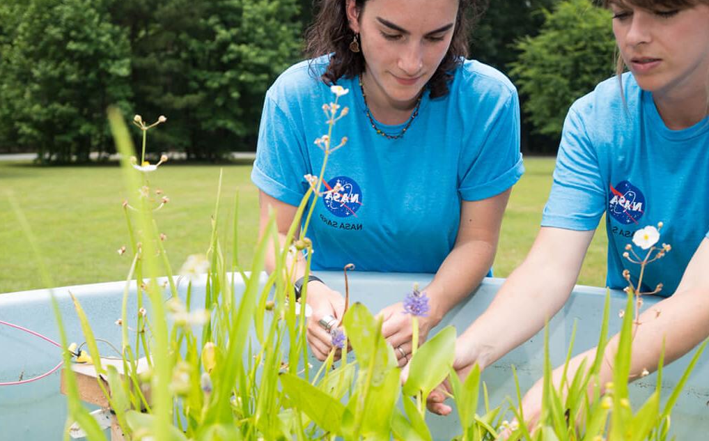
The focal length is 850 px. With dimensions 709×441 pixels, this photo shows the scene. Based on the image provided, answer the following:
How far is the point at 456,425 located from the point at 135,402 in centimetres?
80

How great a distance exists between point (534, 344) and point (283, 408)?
2.61ft

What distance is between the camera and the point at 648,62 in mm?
1279

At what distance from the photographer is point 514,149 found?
174 cm

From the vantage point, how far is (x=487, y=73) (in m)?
1.75

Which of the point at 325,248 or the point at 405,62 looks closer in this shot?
the point at 405,62

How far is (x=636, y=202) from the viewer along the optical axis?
1495 mm

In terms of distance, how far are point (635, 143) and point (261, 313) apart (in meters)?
0.98

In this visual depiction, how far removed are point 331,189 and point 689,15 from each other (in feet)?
2.51

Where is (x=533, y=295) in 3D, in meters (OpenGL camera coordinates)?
(0.27, -0.11, -1.30)

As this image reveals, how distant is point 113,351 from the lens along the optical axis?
1.61 m

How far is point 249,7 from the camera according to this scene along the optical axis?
748 inches

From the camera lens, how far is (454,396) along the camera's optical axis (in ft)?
2.41

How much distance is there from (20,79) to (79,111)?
5.45 feet

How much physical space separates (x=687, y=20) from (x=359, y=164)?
27.8 inches

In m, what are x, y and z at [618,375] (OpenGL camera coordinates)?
(0.16, -0.10, -0.52)

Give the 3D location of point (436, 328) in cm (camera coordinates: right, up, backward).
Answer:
(16, -21, -168)

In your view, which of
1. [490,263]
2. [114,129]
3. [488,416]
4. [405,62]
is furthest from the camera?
[490,263]

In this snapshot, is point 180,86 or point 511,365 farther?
point 180,86

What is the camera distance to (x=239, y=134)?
64.8 ft

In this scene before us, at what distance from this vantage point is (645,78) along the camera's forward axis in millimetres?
1303

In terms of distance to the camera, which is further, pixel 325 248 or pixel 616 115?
pixel 325 248

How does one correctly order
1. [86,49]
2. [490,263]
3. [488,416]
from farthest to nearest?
1. [86,49]
2. [490,263]
3. [488,416]
